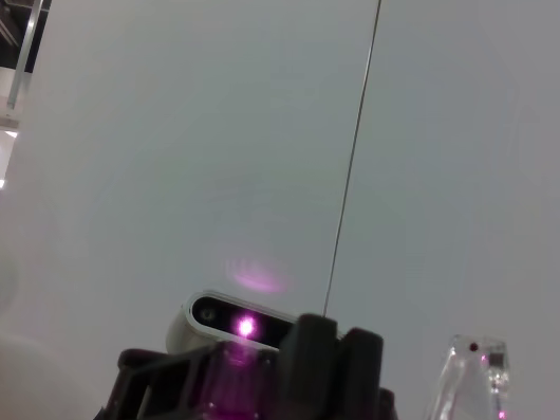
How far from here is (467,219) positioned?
74.0 cm

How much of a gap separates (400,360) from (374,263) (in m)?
0.109

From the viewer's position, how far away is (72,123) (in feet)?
2.415

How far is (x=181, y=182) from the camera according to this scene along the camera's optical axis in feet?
2.396

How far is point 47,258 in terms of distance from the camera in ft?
2.325

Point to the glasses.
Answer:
(471, 399)

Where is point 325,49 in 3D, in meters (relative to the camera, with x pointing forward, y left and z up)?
(0.762, -0.055, 0.191)

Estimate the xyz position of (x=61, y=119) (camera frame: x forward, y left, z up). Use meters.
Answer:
(0.736, 0.250, 0.104)

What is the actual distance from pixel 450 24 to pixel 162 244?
0.428m

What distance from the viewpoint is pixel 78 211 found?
0.720m

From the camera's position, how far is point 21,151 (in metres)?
0.728

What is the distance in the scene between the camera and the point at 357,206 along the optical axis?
2.413 ft

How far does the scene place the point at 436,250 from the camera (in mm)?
733

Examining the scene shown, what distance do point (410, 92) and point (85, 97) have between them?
38.0 cm

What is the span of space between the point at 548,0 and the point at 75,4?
564 mm
